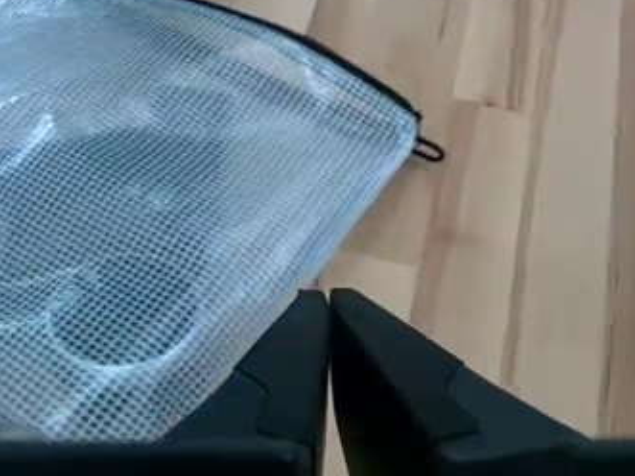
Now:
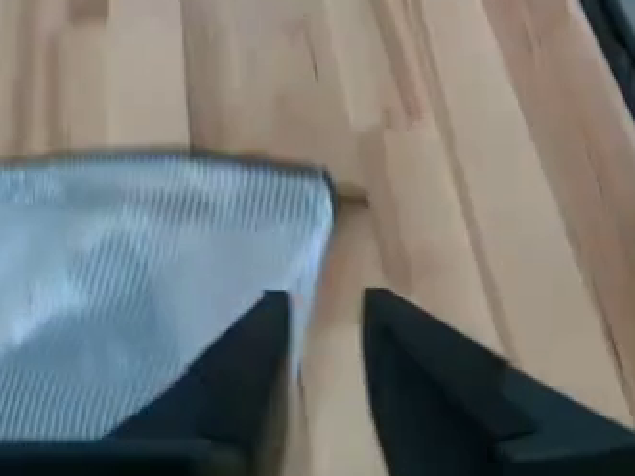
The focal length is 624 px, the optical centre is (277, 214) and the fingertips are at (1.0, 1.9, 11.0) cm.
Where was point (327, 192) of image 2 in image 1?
[413, 133]
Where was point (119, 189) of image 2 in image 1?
[233, 48]
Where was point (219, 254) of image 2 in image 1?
[296, 138]
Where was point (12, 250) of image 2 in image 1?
[113, 58]
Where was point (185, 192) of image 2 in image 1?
[290, 75]
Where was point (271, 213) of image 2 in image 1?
[358, 125]
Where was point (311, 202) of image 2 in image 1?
[396, 133]
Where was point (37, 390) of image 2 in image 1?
[94, 179]
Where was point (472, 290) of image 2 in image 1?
[502, 280]
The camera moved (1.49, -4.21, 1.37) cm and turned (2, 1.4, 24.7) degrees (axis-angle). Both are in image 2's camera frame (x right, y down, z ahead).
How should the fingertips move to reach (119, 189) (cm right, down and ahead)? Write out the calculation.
In image 1: (233, 48)
Lens distortion: small
Corrected for the turn = (233, 48) rotated by (-2, -1.4, -24.7) degrees = (158, 106)
Shift in y = 106 − 189 = -83 px
Pixels from centre = 106 − 214 = -108 px
Depth = (focal length × move down − pixels from centre × move ahead) / shift = (624 × (-4.21) − (-108) × 1.37) / (-83) = (-2627.04 − (-147.96)) / (-83) = -2479.08 / (-83) = 29.9 cm
Right of the camera = (x − centre x) × depth / focal length = (119 − 277) × 29.9 / 624 = -7.6 cm
Down from the camera = (y − centre y) × depth / focal length = (189 − 214) × 29.9 / 624 = -1.2 cm
Offset = (right, down, depth) − fingertips = (-7.6, -1.2, 29.9) − (1.0, 1.9, 11.0) = (-8.6, -3.1, 18.9) cm
If I closed now, would that point be between the fingertips? no
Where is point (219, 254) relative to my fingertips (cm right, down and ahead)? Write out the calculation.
In image 1: (296, 138)
Lens distortion: small
Corrected for the turn = (296, 138) rotated by (-2, -1.4, -24.7) degrees = (252, 162)
Shift in y = 162 − 254 = -92 px
Pixels from centre = 162 − 214 = -52 px
Depth = (focal length × move down − pixels from centre × move ahead) / shift = (624 × (-4.21) − (-52) × 1.37) / (-92) = (-2627.04 − (-71.24)) / (-92) = -2555.8 / (-92) = 27.8 cm
Right of the camera = (x − centre x) × depth / focal length = (219 − 277) × 27.8 / 624 = -2.6 cm
Down from the camera = (y − centre y) × depth / focal length = (254 − 214) × 27.8 / 624 = 1.8 cm
Offset = (right, down, depth) − fingertips = (-2.6, 1.8, 27.8) − (1.0, 1.9, 11.0) = (-3.6, -0.1, 16.8) cm
If I closed now, would that point be between the fingertips? no
